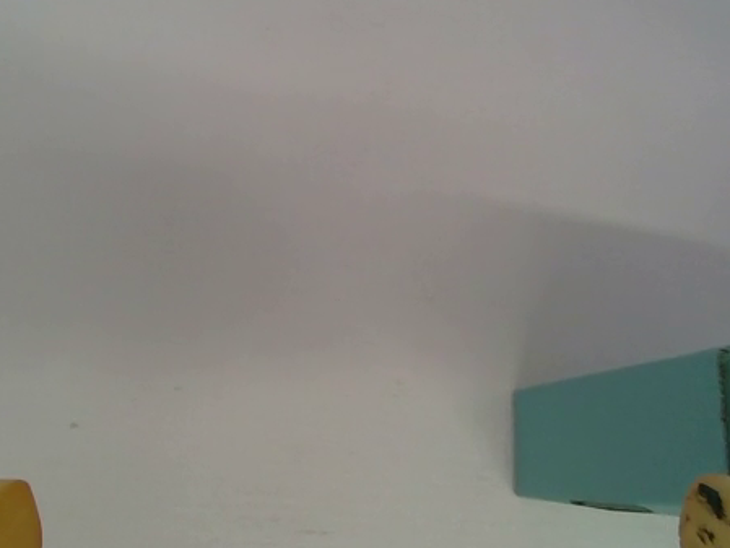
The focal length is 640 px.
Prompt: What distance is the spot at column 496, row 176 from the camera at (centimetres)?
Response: 27.3

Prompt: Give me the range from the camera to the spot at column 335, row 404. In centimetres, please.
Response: 22.6

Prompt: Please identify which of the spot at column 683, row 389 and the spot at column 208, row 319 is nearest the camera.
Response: spot at column 683, row 389

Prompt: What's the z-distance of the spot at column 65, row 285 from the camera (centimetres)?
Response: 20.8

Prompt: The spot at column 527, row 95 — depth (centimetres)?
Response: 29.0

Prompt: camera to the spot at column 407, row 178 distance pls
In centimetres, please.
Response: 25.9

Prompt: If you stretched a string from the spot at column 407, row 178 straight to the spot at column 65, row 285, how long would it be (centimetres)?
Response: 13.4

